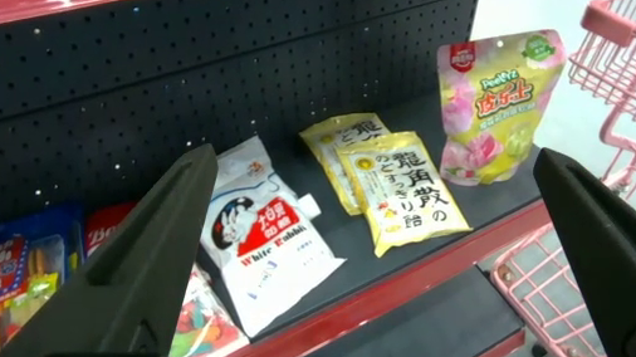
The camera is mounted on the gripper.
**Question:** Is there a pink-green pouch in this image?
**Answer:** yes

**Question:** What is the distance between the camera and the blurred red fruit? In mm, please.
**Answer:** I can't answer that: there isn't a blurred red fruit in the photo.

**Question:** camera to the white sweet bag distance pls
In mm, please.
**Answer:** 485 millimeters

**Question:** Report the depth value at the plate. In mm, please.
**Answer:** I'd need a view that shows the plate, and this one doesn't.

